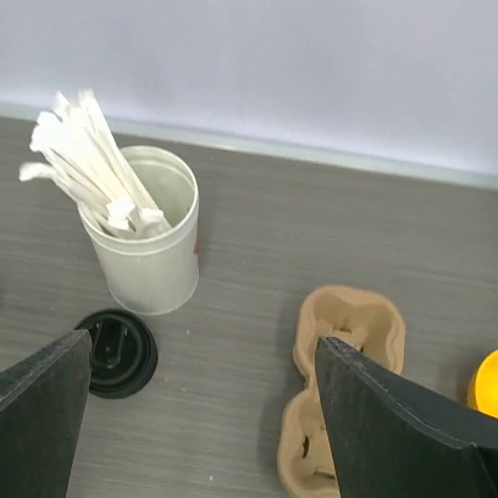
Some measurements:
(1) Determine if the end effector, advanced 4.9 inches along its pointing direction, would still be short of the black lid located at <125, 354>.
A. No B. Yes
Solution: B. Yes
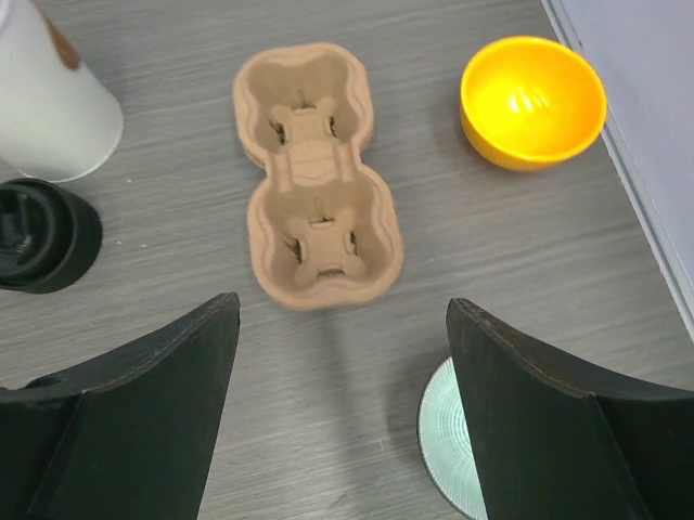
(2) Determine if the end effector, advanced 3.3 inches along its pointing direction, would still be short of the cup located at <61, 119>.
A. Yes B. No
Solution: A. Yes
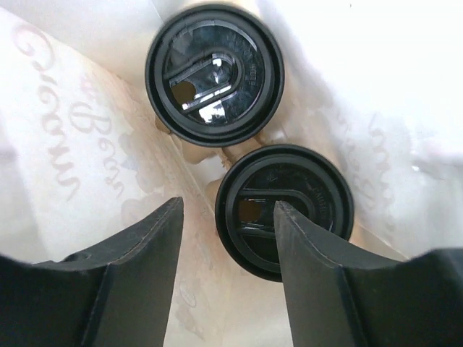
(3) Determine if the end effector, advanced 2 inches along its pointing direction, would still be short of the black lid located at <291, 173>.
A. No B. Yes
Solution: A. No
